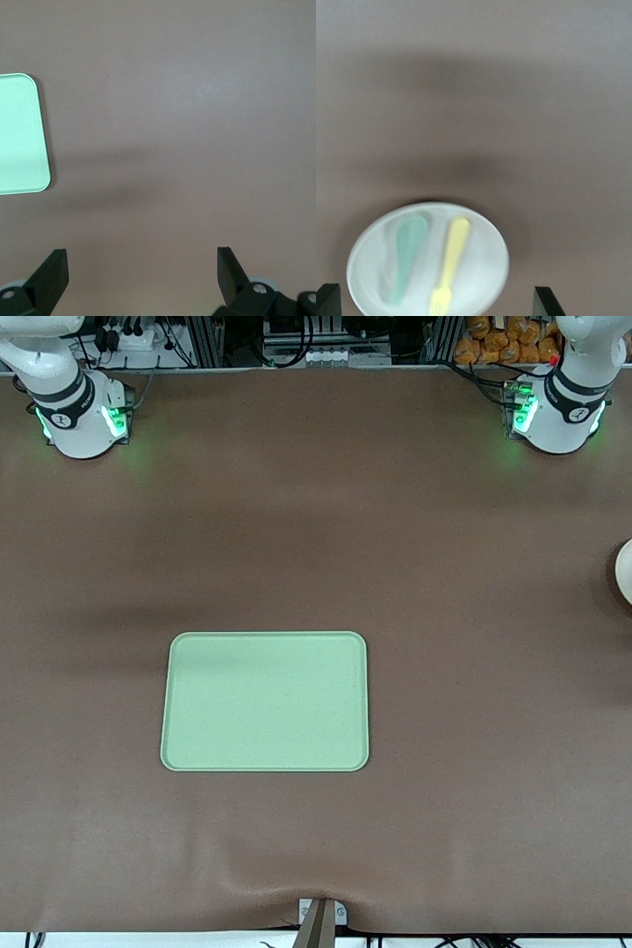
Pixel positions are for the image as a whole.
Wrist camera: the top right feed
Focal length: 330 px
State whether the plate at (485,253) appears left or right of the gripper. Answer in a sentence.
It's right for the plate at (485,253).

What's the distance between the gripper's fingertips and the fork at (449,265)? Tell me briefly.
10.4 inches away.

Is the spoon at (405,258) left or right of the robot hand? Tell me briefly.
Left, no doubt.

